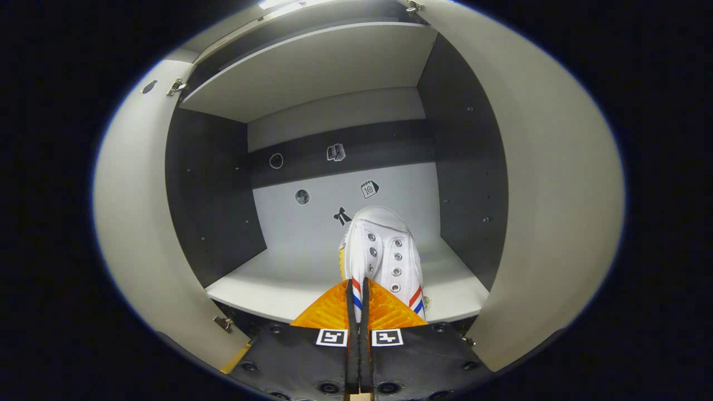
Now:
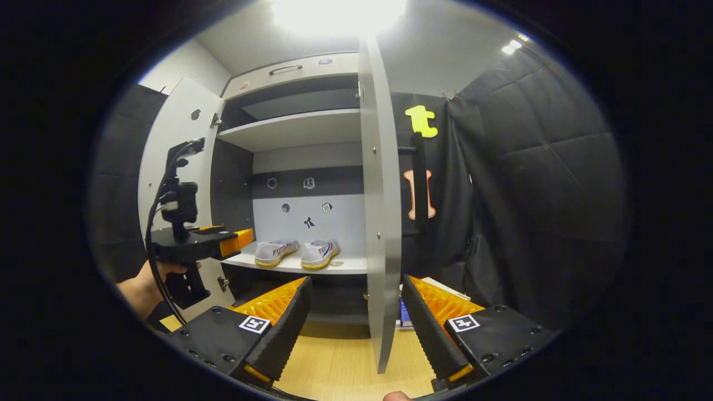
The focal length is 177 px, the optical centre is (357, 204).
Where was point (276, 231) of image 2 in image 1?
[293, 235]
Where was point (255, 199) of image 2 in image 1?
[255, 188]
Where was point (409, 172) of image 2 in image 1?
hidden
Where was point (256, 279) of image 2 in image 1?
hidden
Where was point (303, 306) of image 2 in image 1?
on the gripper
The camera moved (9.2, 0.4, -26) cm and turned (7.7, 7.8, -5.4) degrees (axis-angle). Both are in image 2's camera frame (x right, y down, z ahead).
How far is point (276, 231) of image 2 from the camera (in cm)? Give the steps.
In image 1: (293, 235)
Lens distortion: too large to triangulate
Estimated depth ≈ 66.2 cm
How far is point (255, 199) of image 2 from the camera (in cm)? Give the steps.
In image 1: (255, 188)
Lens distortion: too large to triangulate
Estimated depth ≈ 65.6 cm
